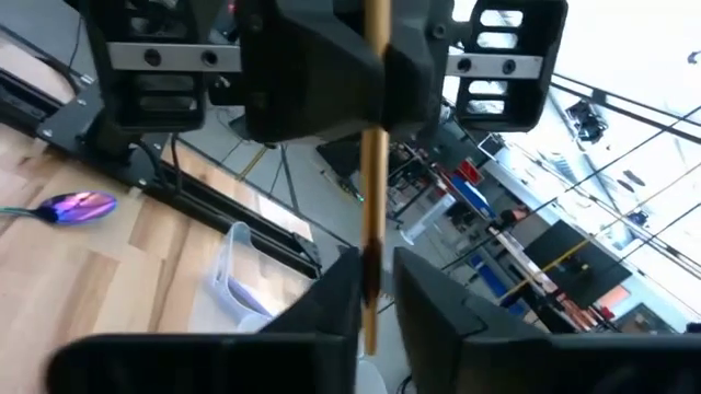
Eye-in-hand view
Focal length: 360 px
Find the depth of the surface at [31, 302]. That's 28.2 centimeters.
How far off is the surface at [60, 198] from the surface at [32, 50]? Looks like 32.6 centimeters.
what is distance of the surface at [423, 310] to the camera 7.7 centimeters, roughly.
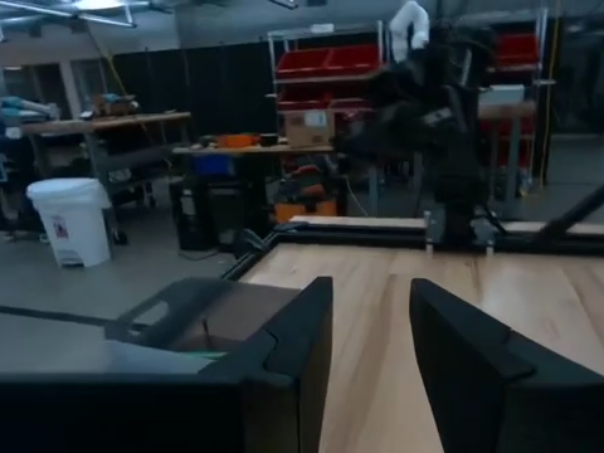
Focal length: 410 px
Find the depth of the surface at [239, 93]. That's 455.7 centimeters.
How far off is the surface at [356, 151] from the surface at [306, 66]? Looks like 395.8 centimeters.
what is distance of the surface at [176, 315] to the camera 51.8 centimeters, roughly.
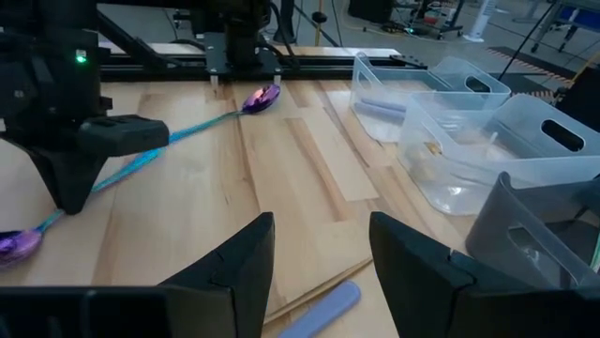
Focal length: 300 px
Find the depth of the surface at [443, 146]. That's 30.0 centimeters.
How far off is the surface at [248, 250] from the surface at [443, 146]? Looks like 27.9 centimeters.
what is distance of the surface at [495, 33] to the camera 440.1 centimeters, roughly.
